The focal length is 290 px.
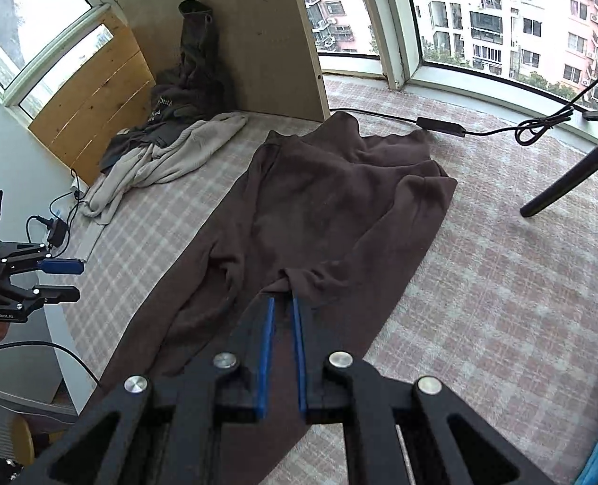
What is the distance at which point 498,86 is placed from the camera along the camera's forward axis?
0.31m

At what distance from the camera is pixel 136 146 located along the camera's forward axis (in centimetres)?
52.1

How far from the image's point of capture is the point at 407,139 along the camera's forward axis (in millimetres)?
344

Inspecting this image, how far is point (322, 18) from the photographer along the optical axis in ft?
1.33

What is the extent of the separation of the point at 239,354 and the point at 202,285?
0.26 metres

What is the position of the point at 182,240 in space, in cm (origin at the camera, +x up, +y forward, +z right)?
(0.3, 41.1, -17.3)

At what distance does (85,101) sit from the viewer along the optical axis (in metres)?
0.56

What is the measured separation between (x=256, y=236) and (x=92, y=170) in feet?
2.08

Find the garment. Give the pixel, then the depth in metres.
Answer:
(330, 206), 0.325 metres

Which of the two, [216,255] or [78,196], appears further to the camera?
[78,196]

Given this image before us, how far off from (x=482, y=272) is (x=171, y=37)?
0.68 meters

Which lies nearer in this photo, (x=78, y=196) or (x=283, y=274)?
(x=283, y=274)

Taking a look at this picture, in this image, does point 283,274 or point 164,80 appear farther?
point 164,80

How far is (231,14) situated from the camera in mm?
337

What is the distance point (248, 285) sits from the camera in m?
0.32

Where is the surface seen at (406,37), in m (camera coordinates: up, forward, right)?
(0.298, 0.327, 0.164)

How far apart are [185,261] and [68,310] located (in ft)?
1.20

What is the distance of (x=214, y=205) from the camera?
0.42m
